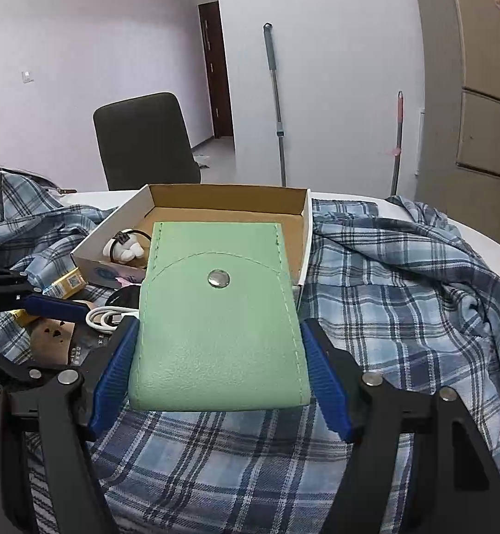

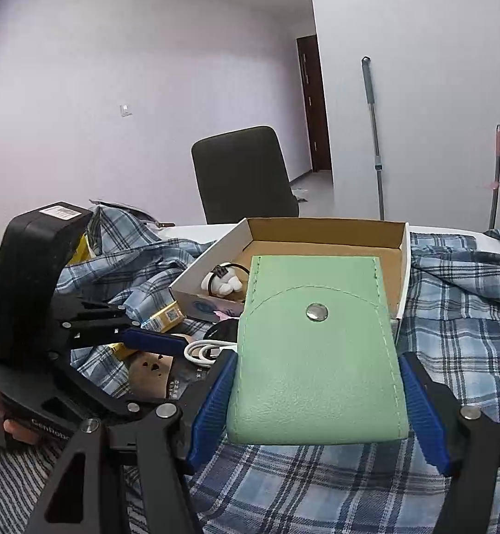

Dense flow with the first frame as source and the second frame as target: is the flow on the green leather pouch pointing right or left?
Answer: right
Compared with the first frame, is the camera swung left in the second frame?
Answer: yes
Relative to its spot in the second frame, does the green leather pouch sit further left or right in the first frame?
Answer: left
